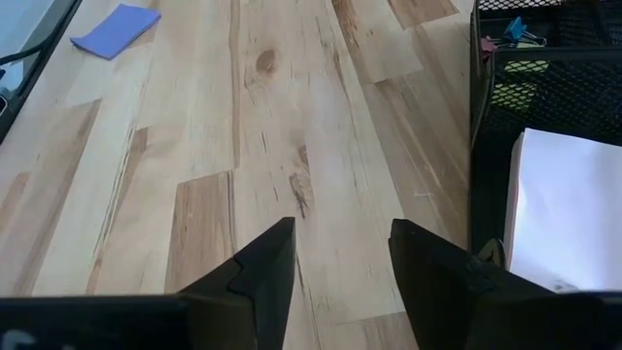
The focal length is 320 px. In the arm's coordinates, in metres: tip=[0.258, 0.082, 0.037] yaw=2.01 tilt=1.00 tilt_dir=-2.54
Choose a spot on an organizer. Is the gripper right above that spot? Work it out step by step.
Organizer: pixel (547, 88)
Going straight down, the gripper lands at: (365, 275)
Error right in the image ≈ 0.088 m
Error up in the image ≈ 0.061 m
Image right, in the arm's axes = (cos(yaw), sin(yaw)) = (cos(2.01), sin(2.01)) = (-0.425, 0.905)
Image up, in the arm's axes = (-sin(yaw), cos(yaw)) = (-0.905, -0.425)
Move = error right × image right + error up × image up = 0.088 × (-0.425, 0.905) + 0.061 × (-0.905, -0.425) = (-0.093, 0.054) m
Goal = tip + move = (0.258, 0.082) + (-0.093, 0.054) = (0.165, 0.136) m
Length of the move = √((-0.093)² + 0.054²) = 0.108 m
Lined up (within 0.02 m)? 0.108 ≥ 0.02, so no
